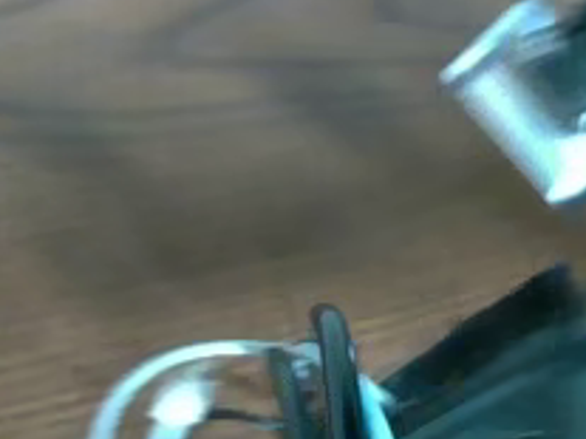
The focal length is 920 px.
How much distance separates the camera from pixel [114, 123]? approx. 438 millimetres
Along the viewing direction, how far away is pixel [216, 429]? approx. 384 millimetres
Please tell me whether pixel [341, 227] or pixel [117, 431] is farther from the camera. pixel [341, 227]
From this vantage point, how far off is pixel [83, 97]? approx. 439 millimetres
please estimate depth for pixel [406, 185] approx. 468 millimetres
